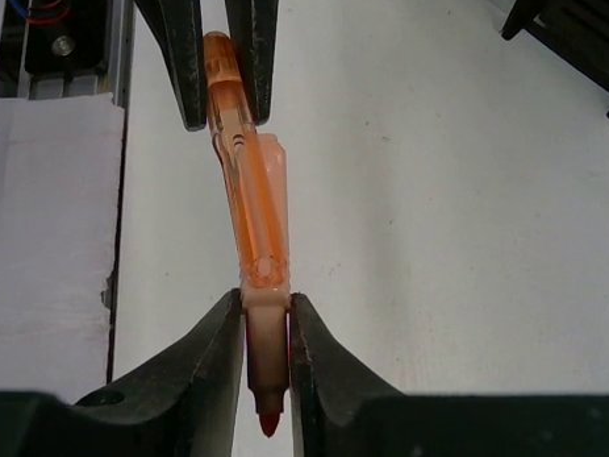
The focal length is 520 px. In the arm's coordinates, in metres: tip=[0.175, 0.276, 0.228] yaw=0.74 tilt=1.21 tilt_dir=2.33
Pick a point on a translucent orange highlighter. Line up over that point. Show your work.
Translucent orange highlighter: at (251, 157)
Spot straight below the gripper: (266, 304)
Gap right in the picture: about -0.003 m
Gap up in the picture: about 0.035 m
Picture right, in the arm's axes = (cos(yaw), sin(yaw)) = (cos(0.74), sin(0.74)) = (0.738, 0.674)
Picture up, in the arm's axes = (-sin(yaw), cos(yaw)) = (-0.674, 0.738)
Move = gap right * picture right + gap up * picture up = -0.003 * (0.738, 0.674) + 0.035 * (-0.674, 0.738) = (-0.026, 0.024) m
New position = tip + move = (0.175, 0.276) + (-0.026, 0.024) = (0.149, 0.300) m
Distance to move = sqrt((-0.026)^2 + 0.024^2) = 0.035 m
Lined up already (within 0.02 m)? 0.035 >= 0.02, so no
